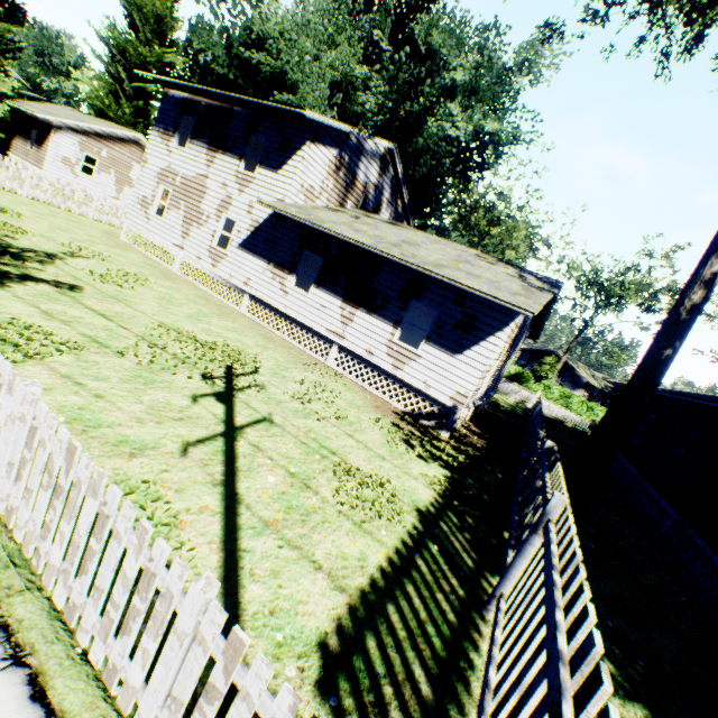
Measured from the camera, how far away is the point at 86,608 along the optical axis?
8.64 ft

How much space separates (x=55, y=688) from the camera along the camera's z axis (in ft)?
7.72

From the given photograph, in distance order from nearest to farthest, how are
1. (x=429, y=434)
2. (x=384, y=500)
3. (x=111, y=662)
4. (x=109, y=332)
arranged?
(x=111, y=662) → (x=384, y=500) → (x=109, y=332) → (x=429, y=434)

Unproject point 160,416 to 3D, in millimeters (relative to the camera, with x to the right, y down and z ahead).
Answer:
(-3253, 949, 5898)

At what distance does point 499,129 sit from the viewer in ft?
98.7

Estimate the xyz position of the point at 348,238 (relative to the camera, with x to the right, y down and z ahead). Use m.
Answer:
(-0.35, -4.01, 11.93)

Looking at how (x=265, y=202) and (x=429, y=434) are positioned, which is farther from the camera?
(x=265, y=202)

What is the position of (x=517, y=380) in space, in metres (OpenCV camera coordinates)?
(20.27, 2.79, 45.84)

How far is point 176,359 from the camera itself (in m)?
8.27

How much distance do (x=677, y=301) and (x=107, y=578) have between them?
14.2 m

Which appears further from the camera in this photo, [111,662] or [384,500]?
[384,500]

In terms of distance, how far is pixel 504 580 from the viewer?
480 cm

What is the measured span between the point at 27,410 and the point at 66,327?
5453 millimetres

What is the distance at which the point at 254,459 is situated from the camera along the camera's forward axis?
19.4 feet

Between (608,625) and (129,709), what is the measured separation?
6956 mm

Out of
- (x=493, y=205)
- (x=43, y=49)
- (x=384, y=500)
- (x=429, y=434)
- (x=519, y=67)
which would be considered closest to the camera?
(x=384, y=500)

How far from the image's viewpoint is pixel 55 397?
5.20m

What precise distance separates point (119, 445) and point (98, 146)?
33330 mm

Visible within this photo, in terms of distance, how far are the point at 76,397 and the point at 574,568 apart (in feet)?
21.8

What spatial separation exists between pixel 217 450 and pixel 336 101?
32956mm

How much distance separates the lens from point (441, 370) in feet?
38.5

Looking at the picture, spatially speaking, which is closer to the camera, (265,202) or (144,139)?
(265,202)

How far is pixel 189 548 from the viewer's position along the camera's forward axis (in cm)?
387
